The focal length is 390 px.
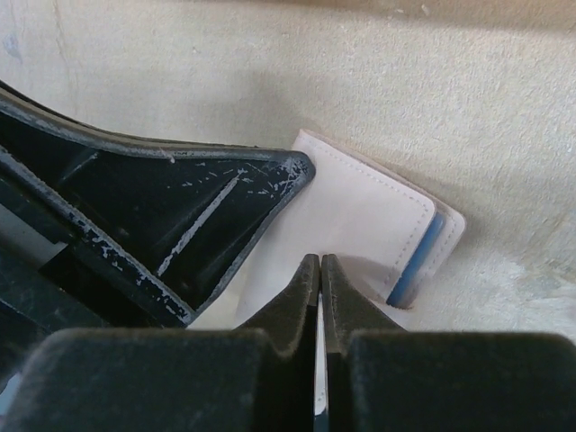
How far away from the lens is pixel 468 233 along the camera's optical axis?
0.157m

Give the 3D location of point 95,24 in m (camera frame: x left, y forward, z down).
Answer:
(0.103, 0.222, -0.103)

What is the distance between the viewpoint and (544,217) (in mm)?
140

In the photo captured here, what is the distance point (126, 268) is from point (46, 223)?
0.084 feet

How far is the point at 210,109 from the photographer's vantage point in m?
0.203

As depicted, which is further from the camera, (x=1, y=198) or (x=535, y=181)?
(x=535, y=181)

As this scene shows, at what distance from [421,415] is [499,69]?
139mm

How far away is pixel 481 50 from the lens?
0.133 m

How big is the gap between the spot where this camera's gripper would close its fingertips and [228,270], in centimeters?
3.5

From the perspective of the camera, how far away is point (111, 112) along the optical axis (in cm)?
24.1

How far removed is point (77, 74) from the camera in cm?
24.4

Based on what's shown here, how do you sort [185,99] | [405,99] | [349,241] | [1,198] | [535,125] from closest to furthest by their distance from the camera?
[1,198], [535,125], [405,99], [349,241], [185,99]

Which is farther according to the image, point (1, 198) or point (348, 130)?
point (348, 130)

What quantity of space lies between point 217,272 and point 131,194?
41 mm

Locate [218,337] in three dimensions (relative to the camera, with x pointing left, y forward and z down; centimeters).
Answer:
(0.6, 3.4, 1.1)

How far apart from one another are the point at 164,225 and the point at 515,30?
5.39 inches

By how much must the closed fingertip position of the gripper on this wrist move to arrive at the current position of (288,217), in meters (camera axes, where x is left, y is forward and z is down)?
(0.012, 0.050, -0.017)

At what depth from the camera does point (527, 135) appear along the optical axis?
0.441ft

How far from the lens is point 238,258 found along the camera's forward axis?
0.153 metres

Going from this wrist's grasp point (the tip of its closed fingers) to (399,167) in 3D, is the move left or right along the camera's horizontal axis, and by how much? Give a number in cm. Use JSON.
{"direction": "right", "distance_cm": 3.5}

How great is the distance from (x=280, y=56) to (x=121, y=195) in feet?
0.302

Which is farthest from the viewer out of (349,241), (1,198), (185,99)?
(185,99)

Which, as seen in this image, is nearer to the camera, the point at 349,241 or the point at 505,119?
the point at 505,119

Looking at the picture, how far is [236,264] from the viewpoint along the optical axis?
151mm

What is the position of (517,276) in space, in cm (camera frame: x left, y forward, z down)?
(-9.5, 15.3, 2.5)

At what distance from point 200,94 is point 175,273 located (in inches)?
4.05

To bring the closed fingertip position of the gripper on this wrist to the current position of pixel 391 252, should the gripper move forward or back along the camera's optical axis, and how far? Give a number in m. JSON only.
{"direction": "forward", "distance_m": 0.022}
